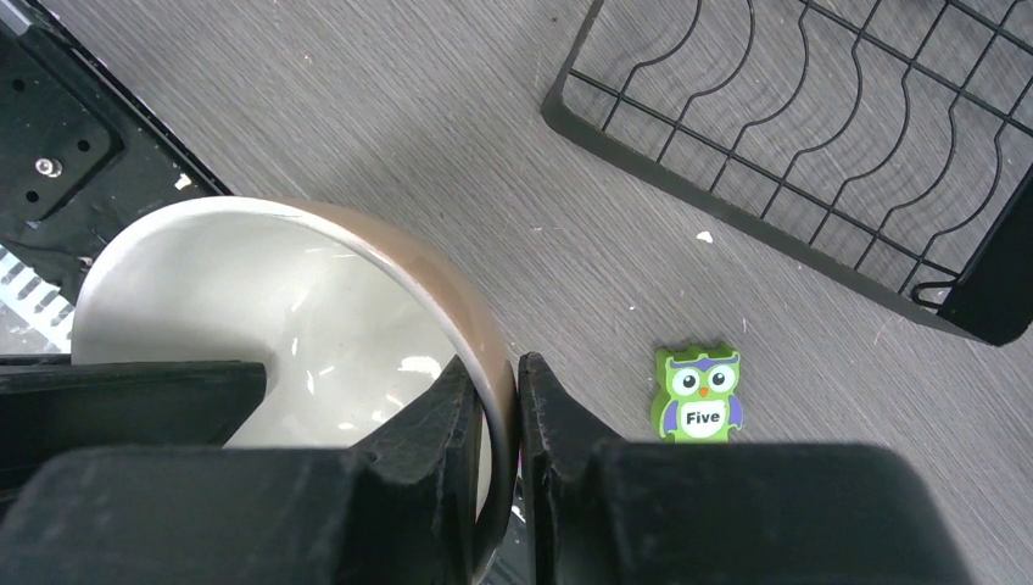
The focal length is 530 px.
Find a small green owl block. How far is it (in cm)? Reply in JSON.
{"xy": [697, 408], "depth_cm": 33.0}
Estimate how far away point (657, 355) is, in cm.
33.6
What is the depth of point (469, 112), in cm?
30.1
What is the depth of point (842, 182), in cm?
30.8
